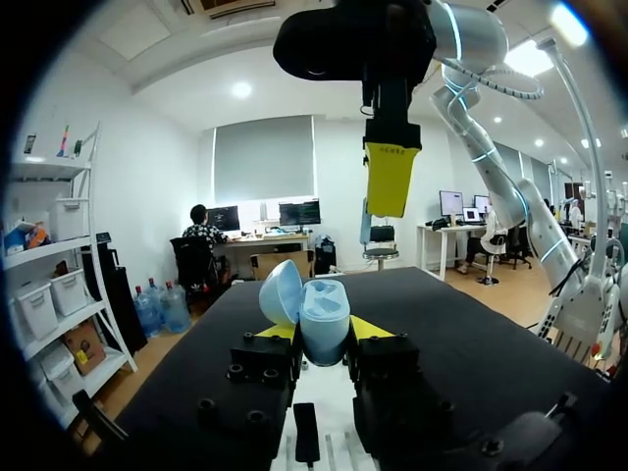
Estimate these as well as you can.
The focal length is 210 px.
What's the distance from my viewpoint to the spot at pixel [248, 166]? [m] Somewhere near 2.738 m.
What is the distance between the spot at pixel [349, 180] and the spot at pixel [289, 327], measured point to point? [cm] About 290.2 cm apart.
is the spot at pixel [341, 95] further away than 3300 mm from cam no
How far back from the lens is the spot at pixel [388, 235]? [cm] The depth is 204.2 cm.
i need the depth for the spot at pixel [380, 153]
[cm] I'd estimate 9.0 cm.
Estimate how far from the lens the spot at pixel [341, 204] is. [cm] Approximately 285.5 cm.
